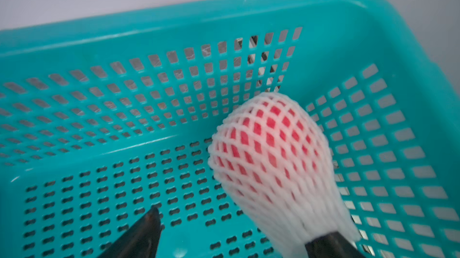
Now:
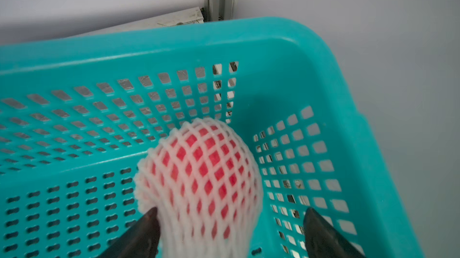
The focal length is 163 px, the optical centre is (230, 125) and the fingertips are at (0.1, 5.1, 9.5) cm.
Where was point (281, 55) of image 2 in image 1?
[343, 20]
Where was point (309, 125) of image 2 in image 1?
[372, 83]
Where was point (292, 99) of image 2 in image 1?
[352, 62]
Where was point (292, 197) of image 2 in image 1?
[350, 161]
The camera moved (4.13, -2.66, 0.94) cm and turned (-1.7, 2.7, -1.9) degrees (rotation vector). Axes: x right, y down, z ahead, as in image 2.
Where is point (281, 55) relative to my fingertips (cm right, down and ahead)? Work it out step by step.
Match in image 1: (343, 20)
Lens distortion: small
Without the rotation = (343, 20) rotated by (1.7, -2.7, 1.9) degrees = (337, 20)
Shift in x = 337 − 281 = 56 px
Pixels from centre = 337 − 230 = 107 px
Depth = (focal length × move right − pixels from centre × move ahead) / shift = (163 × 4.13 − 107 × 0.94) / 56 = (673.19 − 100.58) / 56 = 572.61 / 56 = 10.2 cm
Right of the camera ≈ 3.2 cm
Down from the camera ≈ -4.1 cm
From the fingertips = (right, down, depth) − fingertips = (3.2, -4.1, 10.2) − (0.1, 5.1, 9.5) = (3.1, -9.2, 0.7) cm
If I closed now, would that point be between the fingertips? no
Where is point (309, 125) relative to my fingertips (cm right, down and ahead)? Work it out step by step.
Match in image 1: (372, 83)
Lens distortion: small
Without the rotation = (372, 83) rotated by (1.7, -2.7, 1.9) degrees = (361, 84)
Shift in x = 361 − 309 = 52 px
Pixels from centre = 361 − 230 = 131 px
Depth = (focal length × move right − pixels from centre × move ahead) / shift = (163 × 4.13 − 131 × 0.94) / 52 = (673.19 − 123.14) / 52 = 550.05 / 52 = 10.6 cm
Right of the camera = (x − centre x) × depth / focal length = (309 − 230) × 10.6 / 163 = 5.1 cm
Down from the camera = (y − centre y) × depth / focal length = (125 − 125) × 10.6 / 163 = 0.0 cm
From the fingertips = (right, down, depth) − fingertips = (5.1, 0.0, 10.6) − (0.1, 5.1, 9.5) = (5.0, -5.1, 1.1) cm
If I closed now, would that point be between the fingertips? no
